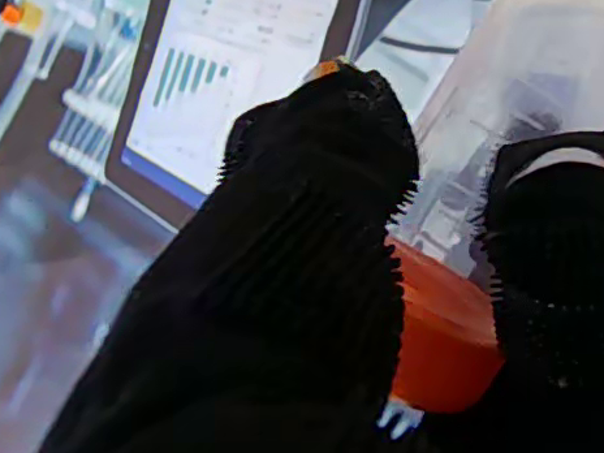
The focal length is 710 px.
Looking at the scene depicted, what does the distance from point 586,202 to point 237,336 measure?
4.5cm

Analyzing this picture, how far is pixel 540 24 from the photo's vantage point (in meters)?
0.114

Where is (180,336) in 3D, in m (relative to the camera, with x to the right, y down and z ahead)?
(-0.011, 0.010, 0.071)

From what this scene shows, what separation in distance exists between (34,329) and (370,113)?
97.8 centimetres

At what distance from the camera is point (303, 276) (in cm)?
7.5

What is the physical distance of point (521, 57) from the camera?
115 mm

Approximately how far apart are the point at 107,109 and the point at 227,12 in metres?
0.220

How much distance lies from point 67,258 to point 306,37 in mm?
432

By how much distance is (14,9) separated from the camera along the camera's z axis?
1.149 metres

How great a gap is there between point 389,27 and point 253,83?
191 millimetres

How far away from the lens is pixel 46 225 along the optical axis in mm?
1031

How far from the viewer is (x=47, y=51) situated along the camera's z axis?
3.625ft

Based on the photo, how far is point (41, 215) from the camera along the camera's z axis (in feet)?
3.426

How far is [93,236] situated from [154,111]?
0.174 meters

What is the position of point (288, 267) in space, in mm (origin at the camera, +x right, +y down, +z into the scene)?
(-1, 4, 76)

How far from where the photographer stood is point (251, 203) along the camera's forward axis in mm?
82

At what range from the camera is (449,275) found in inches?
4.59

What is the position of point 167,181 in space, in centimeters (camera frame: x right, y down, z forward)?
(-15.3, -5.5, 90.5)
